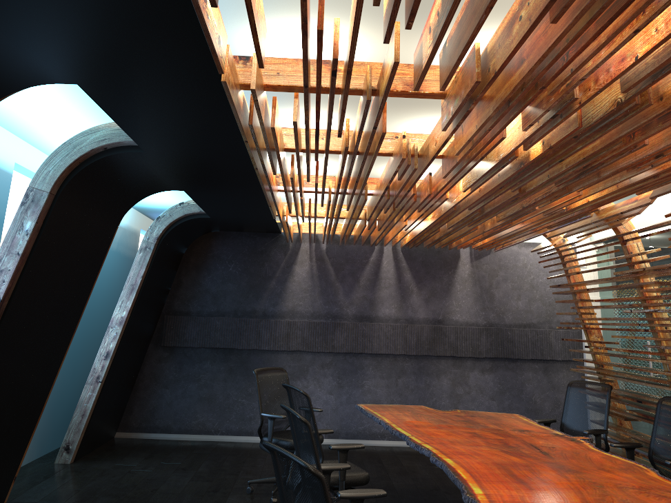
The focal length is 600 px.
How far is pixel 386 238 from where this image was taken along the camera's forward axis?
932 centimetres

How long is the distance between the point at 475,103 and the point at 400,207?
3245mm

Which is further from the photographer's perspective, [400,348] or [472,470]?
[400,348]

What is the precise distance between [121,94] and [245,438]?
687cm

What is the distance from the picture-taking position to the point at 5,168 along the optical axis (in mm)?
6263

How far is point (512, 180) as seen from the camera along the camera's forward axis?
490cm

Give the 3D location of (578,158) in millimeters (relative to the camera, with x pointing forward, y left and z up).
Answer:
(4249, -1726, 655)

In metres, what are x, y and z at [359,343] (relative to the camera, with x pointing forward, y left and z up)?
(9.57, -0.37, -1.38)

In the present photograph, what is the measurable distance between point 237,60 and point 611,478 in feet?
12.0

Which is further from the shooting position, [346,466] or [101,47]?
[346,466]

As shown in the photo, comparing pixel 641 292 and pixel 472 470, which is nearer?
pixel 472 470

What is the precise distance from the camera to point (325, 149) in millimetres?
4128

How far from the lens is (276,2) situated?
3374 mm

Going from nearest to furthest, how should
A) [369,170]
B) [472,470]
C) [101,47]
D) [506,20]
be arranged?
1. [506,20]
2. [101,47]
3. [472,470]
4. [369,170]

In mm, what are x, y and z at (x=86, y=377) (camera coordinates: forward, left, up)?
(9296, 3659, -1829)

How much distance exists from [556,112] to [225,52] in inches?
71.5

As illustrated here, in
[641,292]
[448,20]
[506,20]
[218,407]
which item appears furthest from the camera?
[218,407]

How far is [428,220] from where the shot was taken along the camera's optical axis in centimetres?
734

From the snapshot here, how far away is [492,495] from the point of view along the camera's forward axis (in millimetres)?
3781

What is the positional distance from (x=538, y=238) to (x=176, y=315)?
7032 millimetres

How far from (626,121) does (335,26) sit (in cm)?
199

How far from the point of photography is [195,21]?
2585mm

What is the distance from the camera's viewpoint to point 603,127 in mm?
3457
